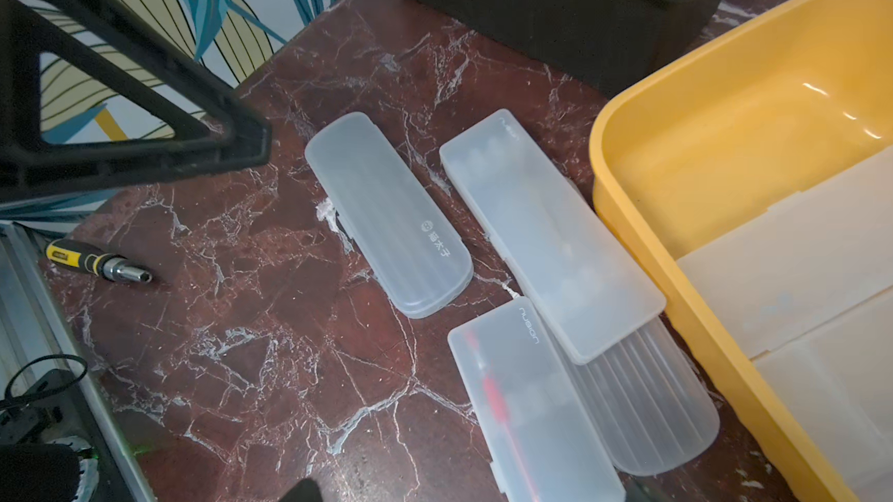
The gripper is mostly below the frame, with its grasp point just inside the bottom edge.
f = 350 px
The lateral shift required before the jaws line up with the yellow tray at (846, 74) is 29.5 centimeters right.
To be level with the yellow tray, the gripper must still advance 25.9 centimeters.
In my own camera frame, to point at the yellow tray I have to go up.
